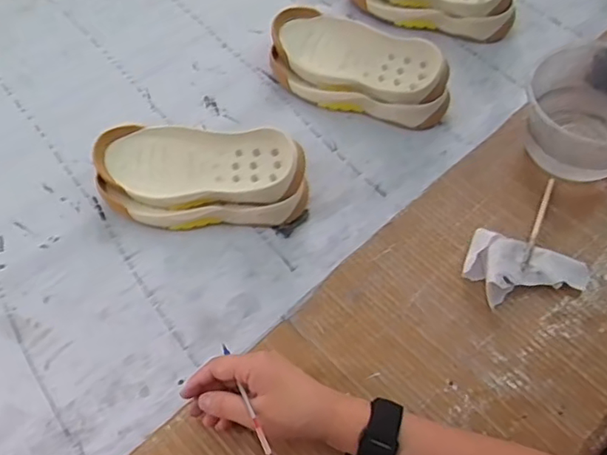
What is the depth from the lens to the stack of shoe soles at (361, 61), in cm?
66.9
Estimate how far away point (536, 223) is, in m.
0.538
